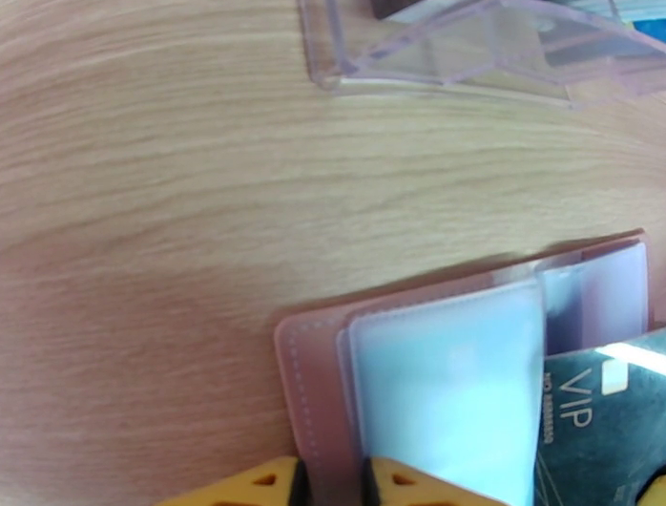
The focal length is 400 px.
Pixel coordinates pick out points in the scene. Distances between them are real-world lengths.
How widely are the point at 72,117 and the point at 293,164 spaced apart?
0.05m

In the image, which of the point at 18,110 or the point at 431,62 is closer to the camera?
the point at 18,110

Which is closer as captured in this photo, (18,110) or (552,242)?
(18,110)

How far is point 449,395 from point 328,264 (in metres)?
0.04

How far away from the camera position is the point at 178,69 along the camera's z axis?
0.258 ft

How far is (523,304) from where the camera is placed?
0.10 metres

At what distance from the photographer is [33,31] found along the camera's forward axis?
0.214ft

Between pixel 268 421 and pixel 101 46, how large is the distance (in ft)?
0.32

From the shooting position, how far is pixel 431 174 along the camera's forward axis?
0.321ft

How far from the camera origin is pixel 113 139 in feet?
0.25

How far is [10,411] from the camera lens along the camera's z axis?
0.219 feet

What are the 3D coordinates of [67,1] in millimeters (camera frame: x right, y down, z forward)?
(-68, -66, 67)

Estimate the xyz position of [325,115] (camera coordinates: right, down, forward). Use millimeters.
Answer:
(-2, -32, 89)

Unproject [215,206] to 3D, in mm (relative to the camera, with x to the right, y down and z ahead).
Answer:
(-25, -10, 83)

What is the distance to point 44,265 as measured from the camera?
7.1 centimetres

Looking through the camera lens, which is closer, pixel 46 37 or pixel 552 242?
pixel 46 37

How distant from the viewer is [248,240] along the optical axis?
0.09 meters

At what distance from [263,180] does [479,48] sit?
7.5 centimetres

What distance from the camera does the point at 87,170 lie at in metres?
0.07

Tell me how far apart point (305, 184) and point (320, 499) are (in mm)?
78

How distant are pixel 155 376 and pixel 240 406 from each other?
21 millimetres
